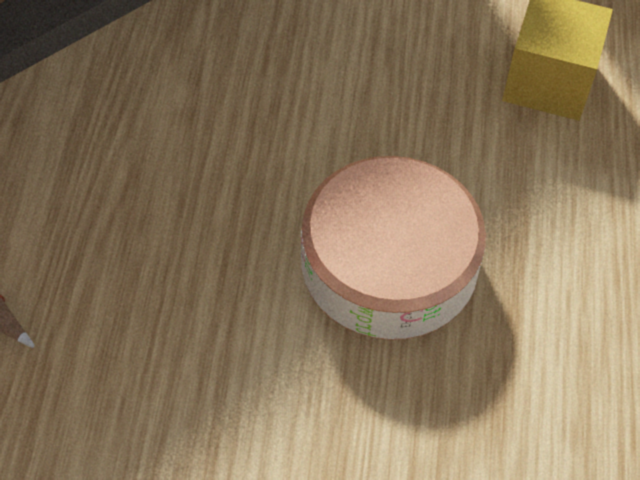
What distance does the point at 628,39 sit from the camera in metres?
0.643

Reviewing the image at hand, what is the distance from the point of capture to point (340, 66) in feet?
2.061

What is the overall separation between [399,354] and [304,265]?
60 mm

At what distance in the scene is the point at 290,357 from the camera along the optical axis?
0.536m

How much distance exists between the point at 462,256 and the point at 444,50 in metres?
0.157

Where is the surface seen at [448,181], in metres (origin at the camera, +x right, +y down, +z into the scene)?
(0.060, -0.027, 0.547)

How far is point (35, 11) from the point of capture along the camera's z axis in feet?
2.038

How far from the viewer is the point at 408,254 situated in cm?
52.5

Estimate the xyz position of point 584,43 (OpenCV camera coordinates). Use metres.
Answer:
(0.133, -0.099, 0.585)

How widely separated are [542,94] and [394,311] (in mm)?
162

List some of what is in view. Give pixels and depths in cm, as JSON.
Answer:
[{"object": "can", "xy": [391, 247], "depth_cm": 52.7}]

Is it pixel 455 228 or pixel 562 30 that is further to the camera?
pixel 562 30

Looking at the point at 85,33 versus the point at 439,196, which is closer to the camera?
the point at 439,196

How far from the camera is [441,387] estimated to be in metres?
0.529

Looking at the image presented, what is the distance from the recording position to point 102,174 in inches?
23.13

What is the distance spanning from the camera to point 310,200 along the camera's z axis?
54.3cm

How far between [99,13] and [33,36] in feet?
0.129

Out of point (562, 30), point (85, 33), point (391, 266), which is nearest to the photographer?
point (391, 266)
